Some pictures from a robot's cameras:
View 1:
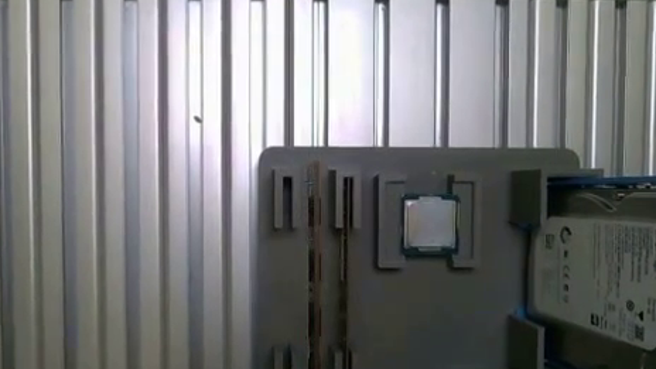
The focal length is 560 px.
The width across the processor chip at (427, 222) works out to 3.2 centimetres.
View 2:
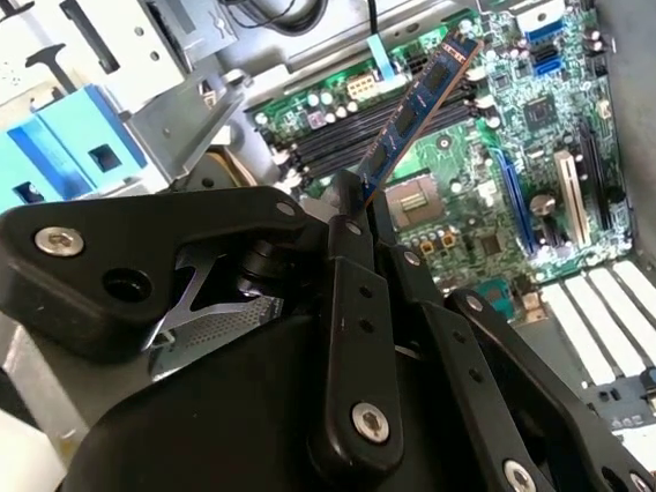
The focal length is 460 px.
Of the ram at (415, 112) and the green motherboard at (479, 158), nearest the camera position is the ram.
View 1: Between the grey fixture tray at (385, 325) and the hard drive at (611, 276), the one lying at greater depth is the grey fixture tray.
